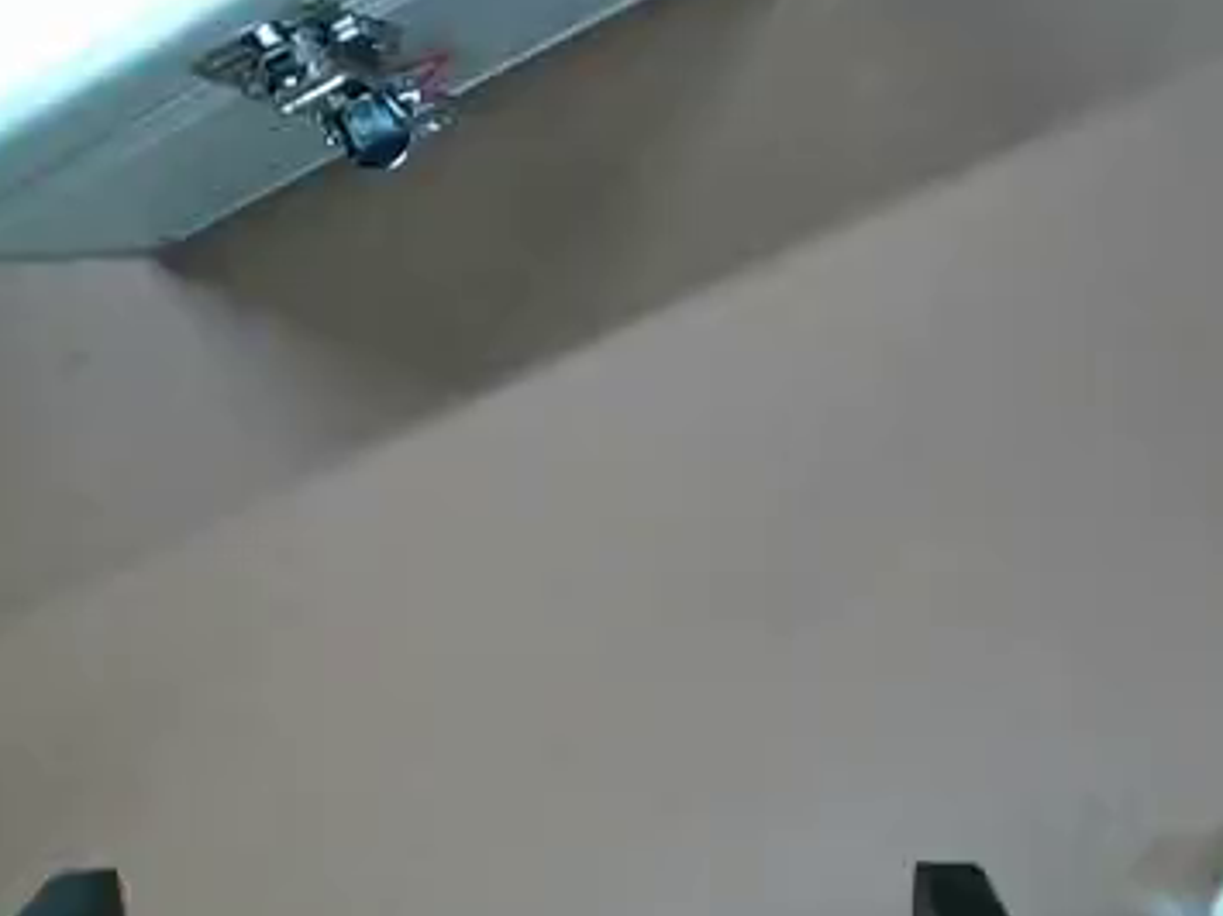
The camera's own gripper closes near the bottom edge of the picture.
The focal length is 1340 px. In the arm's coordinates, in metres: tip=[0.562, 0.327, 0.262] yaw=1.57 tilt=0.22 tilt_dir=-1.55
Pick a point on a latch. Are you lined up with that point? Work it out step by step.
Latch: at (339, 77)
Where the gripper would land: (760, 491)
Offset right in the picture: about -0.081 m
Offset up in the picture: about 0.111 m
Picture right, in the arm's axes = (cos(yaw), sin(yaw)) = (cos(1.57), sin(1.57)) = (0.001, 1.000)
Picture up, in the arm's axes = (-sin(yaw), cos(yaw)) = (-1.000, 0.001)
Move = offset right * picture right + offset up * picture up = -0.081 * (0.001, 1.000) + 0.111 * (-1.000, 0.001) = (-0.111, -0.081) m
Target = tip + move = (0.562, 0.327) + (-0.111, -0.081) = (0.451, 0.246) m
Length of the move = sqrt((-0.111)^2 + (-0.081)^2) = 0.137 m
Lined up (within 0.02 m)? 0.137 >= 0.02, so no
